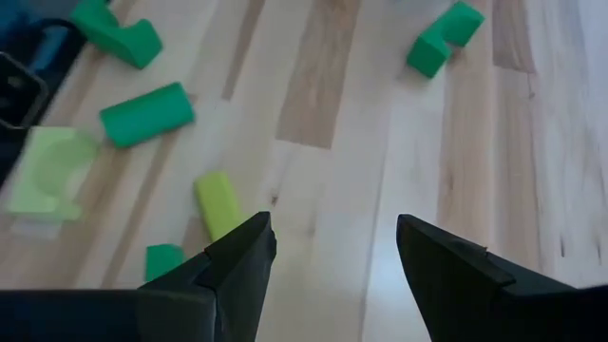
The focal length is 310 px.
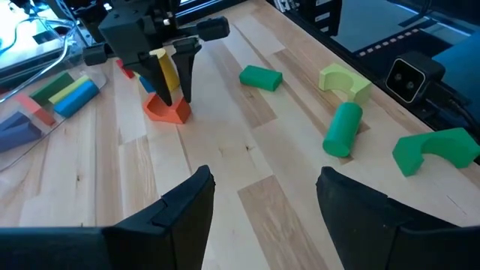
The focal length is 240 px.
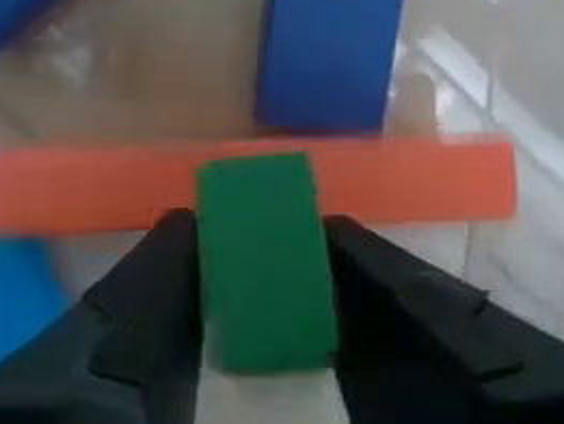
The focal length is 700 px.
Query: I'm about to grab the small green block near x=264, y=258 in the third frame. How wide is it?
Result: 1.5cm
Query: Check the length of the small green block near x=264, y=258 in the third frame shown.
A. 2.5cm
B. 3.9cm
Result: A.
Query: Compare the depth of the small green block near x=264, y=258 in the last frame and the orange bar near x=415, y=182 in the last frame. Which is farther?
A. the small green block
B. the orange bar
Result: B.
